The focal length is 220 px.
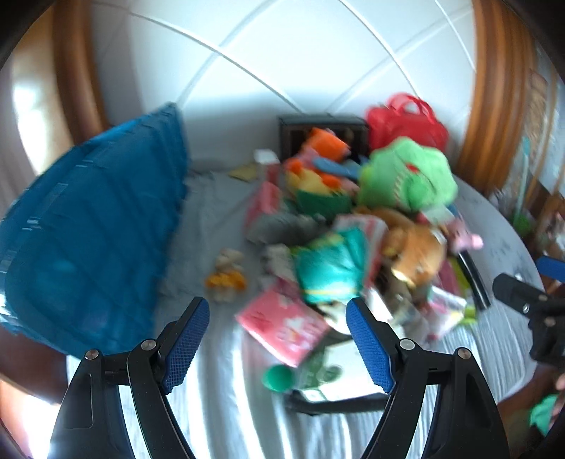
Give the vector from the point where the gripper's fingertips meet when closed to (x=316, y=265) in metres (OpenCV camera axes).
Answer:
(0.051, -0.002, 0.161)

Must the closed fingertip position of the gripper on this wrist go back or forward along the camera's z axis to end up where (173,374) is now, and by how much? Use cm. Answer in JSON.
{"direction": "back", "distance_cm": 6.6}

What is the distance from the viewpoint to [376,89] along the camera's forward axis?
591 mm

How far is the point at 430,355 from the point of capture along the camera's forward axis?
64 mm

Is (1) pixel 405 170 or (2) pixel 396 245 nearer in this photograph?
(2) pixel 396 245

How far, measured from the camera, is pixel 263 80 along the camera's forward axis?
22.17 inches

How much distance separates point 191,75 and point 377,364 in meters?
0.800

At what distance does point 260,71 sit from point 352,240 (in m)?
0.626

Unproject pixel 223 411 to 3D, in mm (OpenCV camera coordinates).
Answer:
(-84, 258, 251)

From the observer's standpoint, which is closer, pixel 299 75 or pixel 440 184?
pixel 440 184

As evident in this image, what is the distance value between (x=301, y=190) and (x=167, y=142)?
0.312 metres

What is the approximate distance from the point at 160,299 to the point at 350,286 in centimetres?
37.0

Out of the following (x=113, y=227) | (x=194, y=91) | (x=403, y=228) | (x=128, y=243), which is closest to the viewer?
(x=113, y=227)

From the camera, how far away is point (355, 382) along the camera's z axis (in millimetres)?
199

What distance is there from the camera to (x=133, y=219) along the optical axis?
0.269 m

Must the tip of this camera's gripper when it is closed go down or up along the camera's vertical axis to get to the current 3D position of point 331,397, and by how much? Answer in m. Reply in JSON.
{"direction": "down", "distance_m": 0.159}

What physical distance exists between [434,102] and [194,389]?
1191 millimetres

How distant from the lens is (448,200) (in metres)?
0.362

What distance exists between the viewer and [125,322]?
0.735 feet

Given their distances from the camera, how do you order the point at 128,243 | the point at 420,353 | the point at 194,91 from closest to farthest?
the point at 420,353 → the point at 128,243 → the point at 194,91

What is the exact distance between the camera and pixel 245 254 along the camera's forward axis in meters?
0.466

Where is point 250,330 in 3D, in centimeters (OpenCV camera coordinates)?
(-4.2, 13.2, 30.5)

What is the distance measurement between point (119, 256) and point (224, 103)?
1.993ft

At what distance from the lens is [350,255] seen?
26.2 centimetres

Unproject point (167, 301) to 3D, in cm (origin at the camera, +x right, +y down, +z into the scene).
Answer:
(-22.7, 12.2, 39.3)

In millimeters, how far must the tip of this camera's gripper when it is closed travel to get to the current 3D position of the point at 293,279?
195
